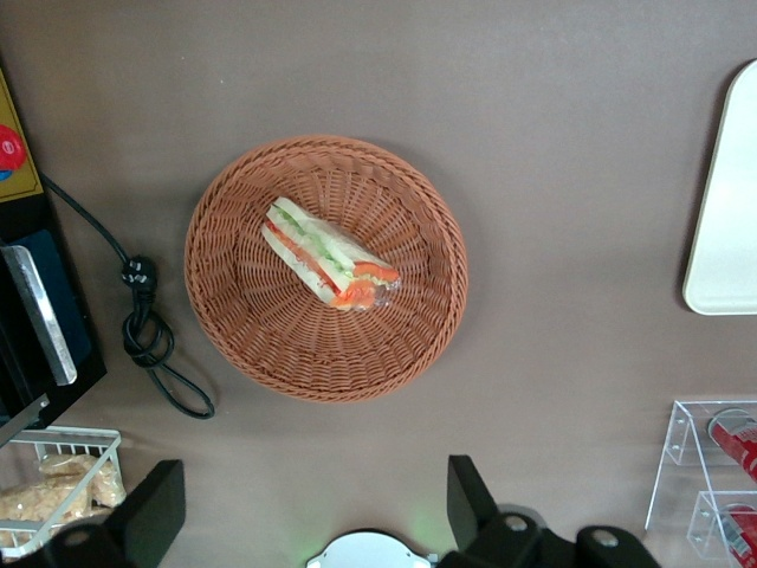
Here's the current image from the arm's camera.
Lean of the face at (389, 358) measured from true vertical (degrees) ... 32°
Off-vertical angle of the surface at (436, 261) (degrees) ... 30°
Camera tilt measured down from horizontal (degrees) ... 69°
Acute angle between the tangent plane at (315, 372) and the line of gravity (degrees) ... 31°
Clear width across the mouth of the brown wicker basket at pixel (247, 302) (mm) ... 272 millimeters
